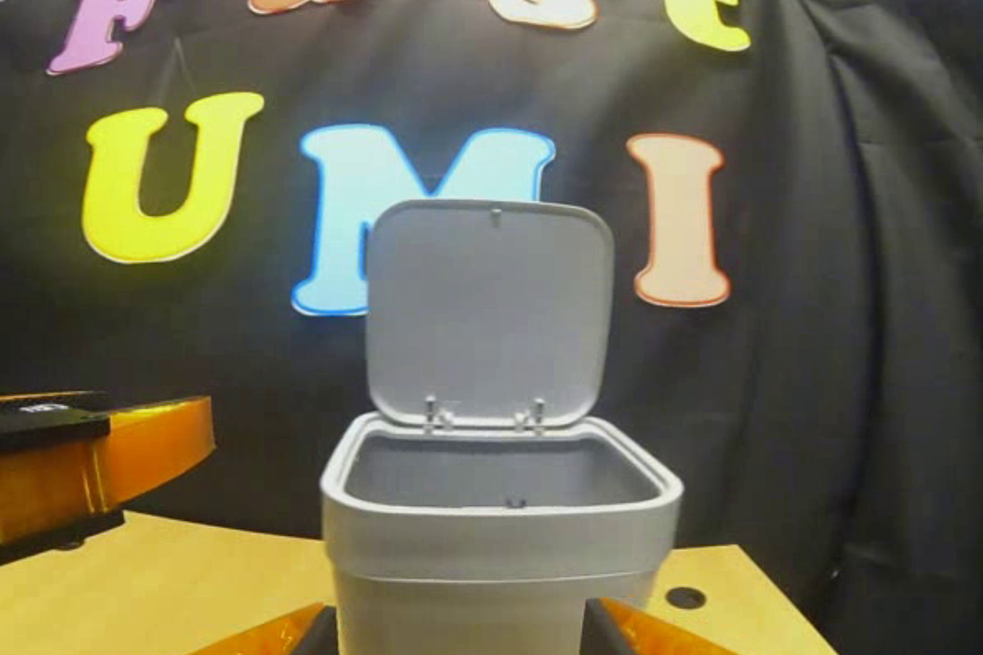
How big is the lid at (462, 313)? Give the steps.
Physical span ≈ 19.7 cm
Edge pixels: (368, 310), (609, 318)
Apparent span = √((609 − 368)² + (318 − 310)²) = 241 px
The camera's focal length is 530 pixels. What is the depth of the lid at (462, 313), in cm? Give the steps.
Depth = focal length × physical span / apparent span = 530 × 19.7 / 241 = 43.3 cm
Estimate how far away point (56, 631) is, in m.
0.372
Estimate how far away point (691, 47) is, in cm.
64.3
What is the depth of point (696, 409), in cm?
73.1
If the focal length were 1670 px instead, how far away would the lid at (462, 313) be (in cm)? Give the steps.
Depth = focal length × physical span / apparent span = 1670 × 19.7 / 241 = 136.5 cm
